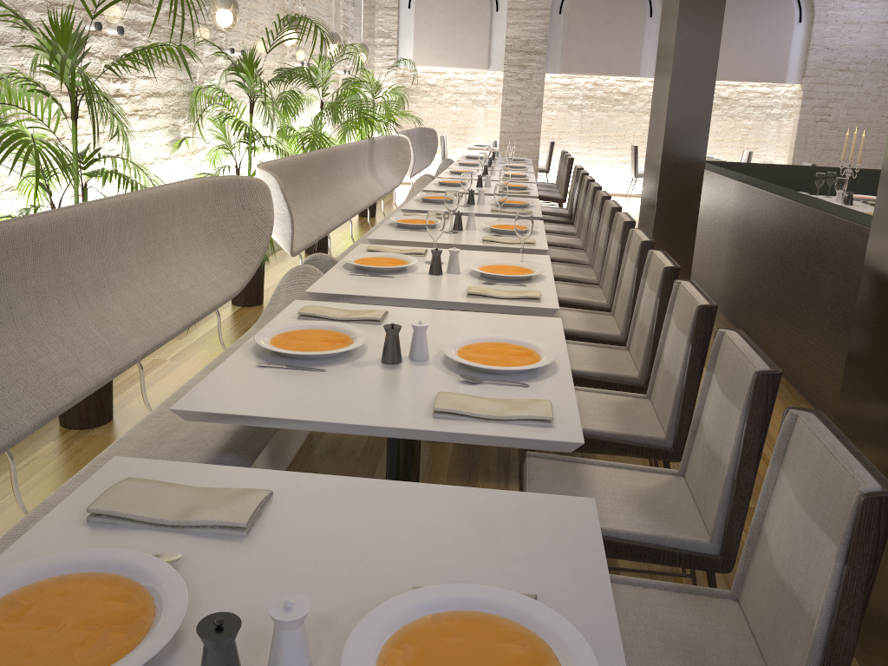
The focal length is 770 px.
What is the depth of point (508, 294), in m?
2.894
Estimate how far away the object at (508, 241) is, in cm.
403.2
